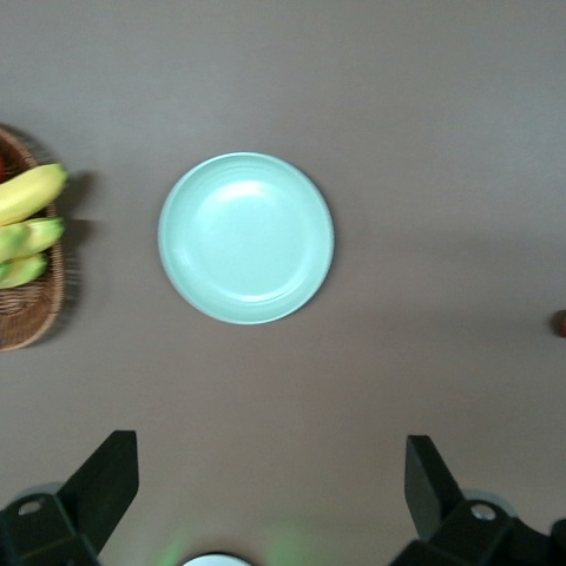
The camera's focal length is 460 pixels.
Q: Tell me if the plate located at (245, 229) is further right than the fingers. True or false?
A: false
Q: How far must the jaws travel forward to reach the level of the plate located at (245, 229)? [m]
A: 0.389 m
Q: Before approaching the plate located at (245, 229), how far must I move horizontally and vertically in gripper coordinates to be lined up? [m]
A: 0.056 m left, 0.098 m up
